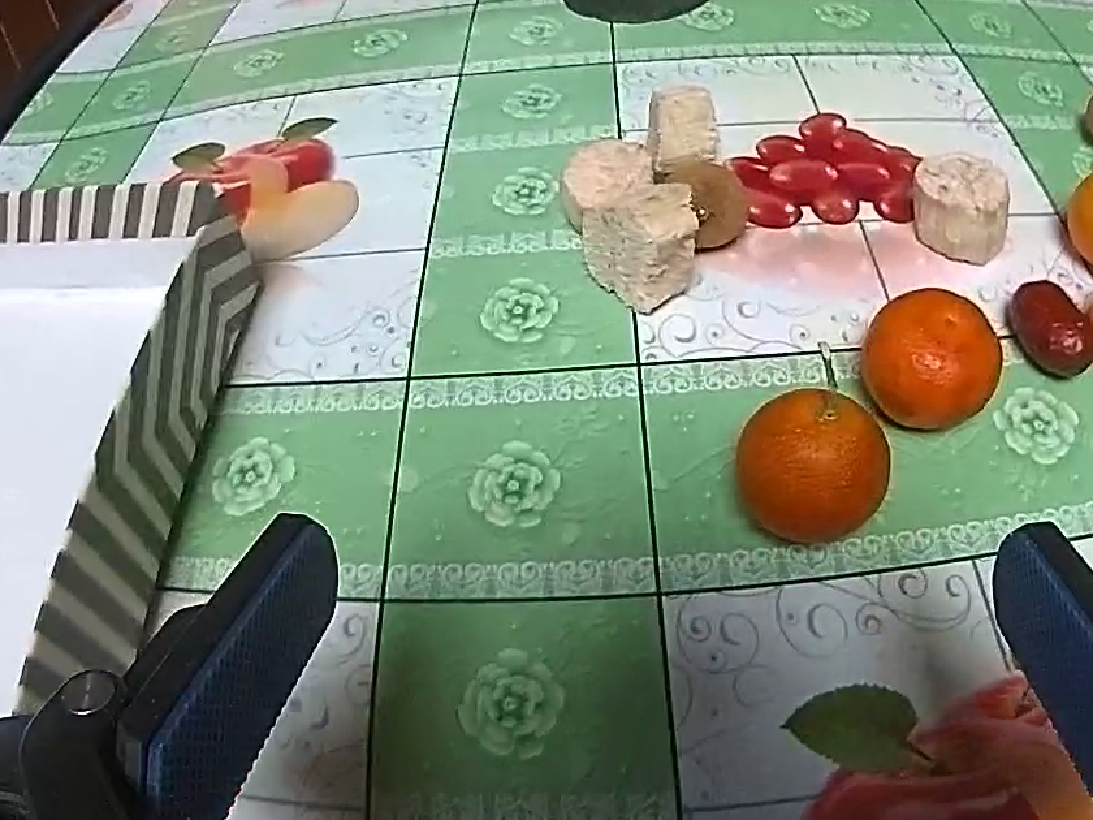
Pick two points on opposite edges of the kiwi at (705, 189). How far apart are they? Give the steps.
Physical span ≈ 2.4 cm
Edge pixels: (692, 160), (731, 241)
Span in the image = √((731 - 692)² + (241 - 160)²) = 90 px
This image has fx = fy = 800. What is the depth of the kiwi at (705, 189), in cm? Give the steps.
Distance from the camera = focal length × physical span / span in the image = 800 × 2.4 / 90 = 21.3 cm
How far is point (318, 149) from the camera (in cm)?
26.1
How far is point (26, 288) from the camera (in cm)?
20.2
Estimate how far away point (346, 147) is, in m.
0.261
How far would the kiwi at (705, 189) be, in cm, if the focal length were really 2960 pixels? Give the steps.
Distance from the camera = focal length × physical span / span in the image = 2960 × 2.4 / 90 = 78.9 cm
